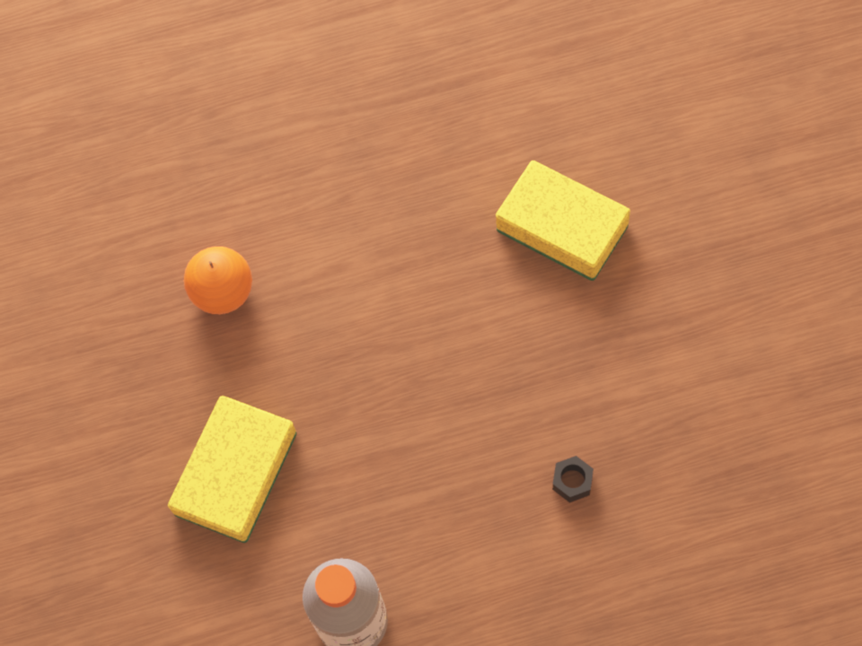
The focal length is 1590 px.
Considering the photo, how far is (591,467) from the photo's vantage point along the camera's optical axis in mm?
1340

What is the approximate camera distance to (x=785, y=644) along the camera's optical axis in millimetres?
1290

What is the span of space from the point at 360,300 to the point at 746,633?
443 mm

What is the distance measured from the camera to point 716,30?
152.2 centimetres

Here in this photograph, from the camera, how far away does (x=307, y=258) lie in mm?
1451

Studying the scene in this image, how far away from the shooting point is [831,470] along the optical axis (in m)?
1.34

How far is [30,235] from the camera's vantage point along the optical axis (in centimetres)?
147.7

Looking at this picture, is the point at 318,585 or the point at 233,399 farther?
the point at 233,399

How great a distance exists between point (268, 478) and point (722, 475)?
38.5 cm

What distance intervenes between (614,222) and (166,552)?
485 millimetres

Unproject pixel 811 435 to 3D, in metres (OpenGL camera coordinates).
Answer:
(0.325, -0.096, -1.358)

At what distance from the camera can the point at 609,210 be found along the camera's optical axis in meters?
1.42

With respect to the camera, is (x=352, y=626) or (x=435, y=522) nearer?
(x=352, y=626)

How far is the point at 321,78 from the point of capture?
5.006ft

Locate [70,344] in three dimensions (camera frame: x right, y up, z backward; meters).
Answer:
(-0.324, -0.020, -1.431)

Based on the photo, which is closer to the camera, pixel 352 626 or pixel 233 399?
pixel 352 626

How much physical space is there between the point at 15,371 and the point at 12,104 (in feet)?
0.92

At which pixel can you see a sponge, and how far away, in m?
(233, 469), 1.346 m
